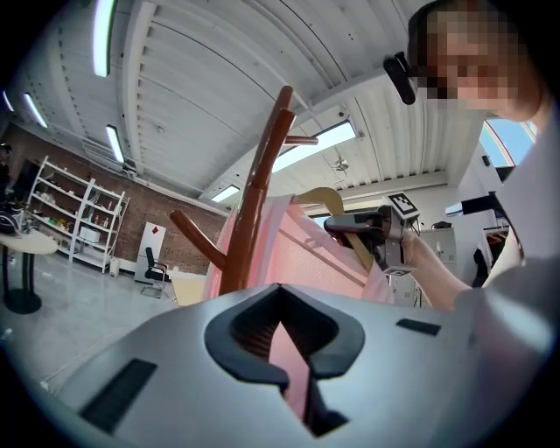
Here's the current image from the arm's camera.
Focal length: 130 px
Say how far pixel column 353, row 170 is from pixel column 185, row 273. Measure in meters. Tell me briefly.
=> Just about 5.15 metres.
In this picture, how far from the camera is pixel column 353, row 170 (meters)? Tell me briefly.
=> I'd say 2.04 metres.
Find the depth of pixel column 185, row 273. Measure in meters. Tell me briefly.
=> Somewhere near 3.48 metres.
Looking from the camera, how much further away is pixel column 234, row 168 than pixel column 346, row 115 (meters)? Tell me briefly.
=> Depth difference is 0.98 metres.
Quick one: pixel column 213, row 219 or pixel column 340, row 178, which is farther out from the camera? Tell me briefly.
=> I'd go with pixel column 213, row 219.
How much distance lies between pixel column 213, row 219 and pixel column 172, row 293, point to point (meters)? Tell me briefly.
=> About 2.62 metres apart.
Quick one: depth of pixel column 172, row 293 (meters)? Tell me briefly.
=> About 2.39 metres.
